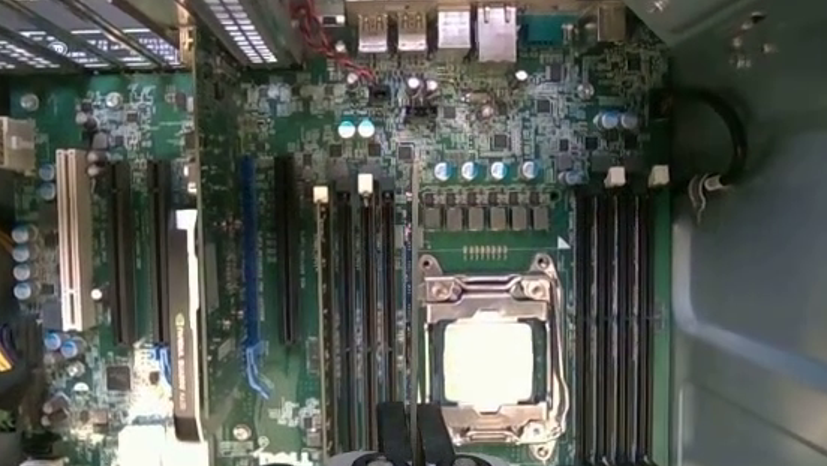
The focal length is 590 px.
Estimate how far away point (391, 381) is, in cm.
28.8
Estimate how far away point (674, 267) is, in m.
0.285
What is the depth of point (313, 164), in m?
0.287
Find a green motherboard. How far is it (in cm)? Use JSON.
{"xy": [273, 212], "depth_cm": 28.8}
